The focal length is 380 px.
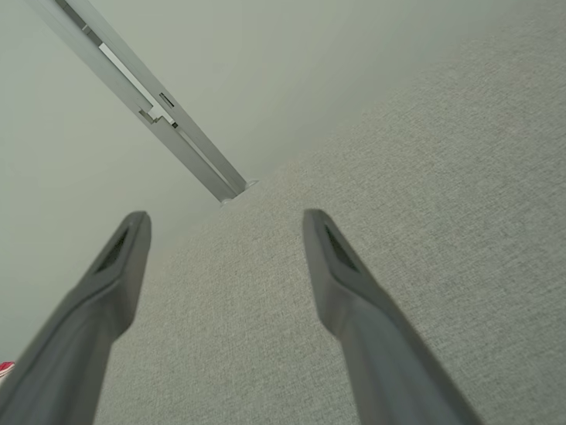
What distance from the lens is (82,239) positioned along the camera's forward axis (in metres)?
0.841

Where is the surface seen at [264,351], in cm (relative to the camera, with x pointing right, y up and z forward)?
(-1.4, -9.9, 28.1)

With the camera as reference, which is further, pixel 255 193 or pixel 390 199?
pixel 255 193

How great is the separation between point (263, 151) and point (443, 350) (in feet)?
2.011

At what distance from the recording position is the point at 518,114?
0.305 m

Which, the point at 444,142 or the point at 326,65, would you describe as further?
the point at 326,65

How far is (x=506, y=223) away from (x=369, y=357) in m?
0.208

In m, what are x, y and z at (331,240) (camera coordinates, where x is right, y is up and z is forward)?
(0.012, -0.007, 0.101)

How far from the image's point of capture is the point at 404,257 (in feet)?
0.891

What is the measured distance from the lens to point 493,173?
279 mm

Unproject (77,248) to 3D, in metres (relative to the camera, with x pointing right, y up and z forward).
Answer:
(-0.487, -0.090, 0.853)

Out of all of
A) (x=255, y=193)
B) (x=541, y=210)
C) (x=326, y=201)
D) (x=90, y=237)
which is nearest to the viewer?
(x=541, y=210)

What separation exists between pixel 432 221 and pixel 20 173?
2.640 feet

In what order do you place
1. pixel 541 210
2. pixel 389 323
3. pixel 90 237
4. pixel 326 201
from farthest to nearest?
pixel 90 237 > pixel 326 201 > pixel 541 210 > pixel 389 323

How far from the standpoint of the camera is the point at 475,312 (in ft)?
0.736

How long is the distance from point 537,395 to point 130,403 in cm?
29.1

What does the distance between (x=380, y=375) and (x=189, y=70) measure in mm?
700

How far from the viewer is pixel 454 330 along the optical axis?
8.82 inches

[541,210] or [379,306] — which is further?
[541,210]

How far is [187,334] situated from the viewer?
0.342m

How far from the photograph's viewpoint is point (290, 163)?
48.8cm

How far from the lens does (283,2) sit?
645 millimetres

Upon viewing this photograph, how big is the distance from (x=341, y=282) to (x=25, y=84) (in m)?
0.791
